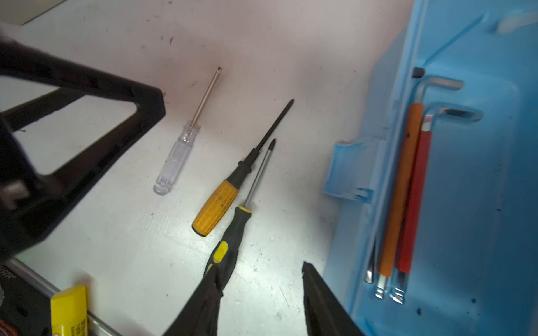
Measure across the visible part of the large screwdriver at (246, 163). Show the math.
Actual span ≈ 16.0 cm
Opposite edges: (196, 232), (293, 101)
Span in pixels = √((293 − 196)² + (232 − 101)²) = 163 px
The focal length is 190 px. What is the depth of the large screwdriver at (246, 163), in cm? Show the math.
Depth = focal length × actual span / span in pixels = 190 × 16.0 / 163 = 18.7 cm
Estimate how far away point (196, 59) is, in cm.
21.8
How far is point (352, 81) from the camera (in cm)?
20.0
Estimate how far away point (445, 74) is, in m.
0.19
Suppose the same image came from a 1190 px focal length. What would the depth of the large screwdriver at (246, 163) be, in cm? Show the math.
Depth = focal length × actual span / span in pixels = 1190 × 16.0 / 163 = 116.8 cm
